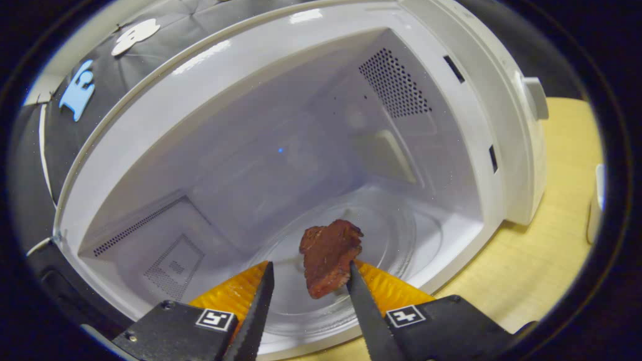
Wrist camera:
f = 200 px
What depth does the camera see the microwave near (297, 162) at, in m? Looking through the camera, the microwave near (297, 162) is about 0.33 m away.
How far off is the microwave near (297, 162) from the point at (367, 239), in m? The 3D distance between the point at (367, 239) and the microwave near (297, 162) comes to 0.19 m.
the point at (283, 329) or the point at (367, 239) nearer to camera Of the point at (283, 329) and the point at (367, 239), the camera is closer to the point at (283, 329).
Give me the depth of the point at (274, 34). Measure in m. The point at (274, 34) lies at roughly 0.08 m from the camera.
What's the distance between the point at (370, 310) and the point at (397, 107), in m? The point at (397, 107) lies at a distance from the point at (370, 310) of about 0.16 m.
